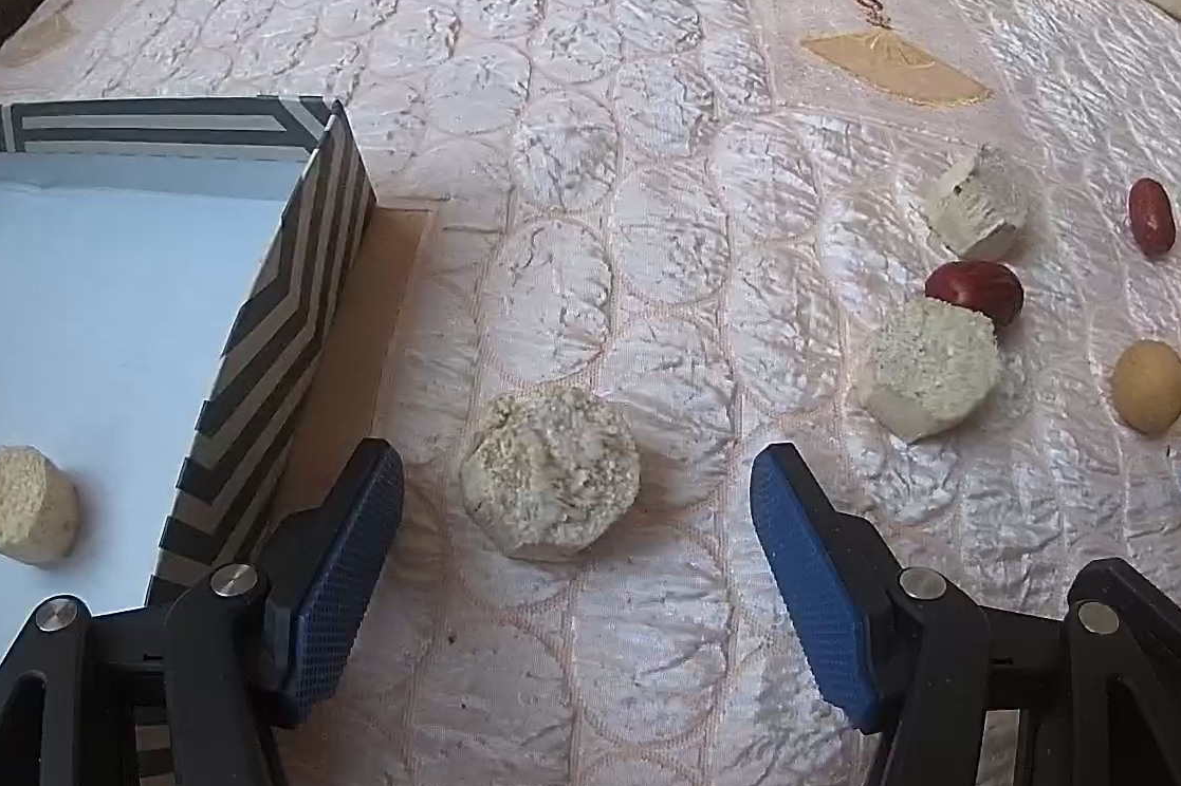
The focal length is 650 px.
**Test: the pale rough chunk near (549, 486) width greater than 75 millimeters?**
no

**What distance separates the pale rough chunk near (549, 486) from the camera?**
About 10.9 centimeters from the camera.

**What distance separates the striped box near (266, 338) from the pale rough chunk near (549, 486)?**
Roughly 5.8 centimeters.

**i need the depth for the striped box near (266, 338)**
Roughly 11.1 centimeters from the viewpoint.

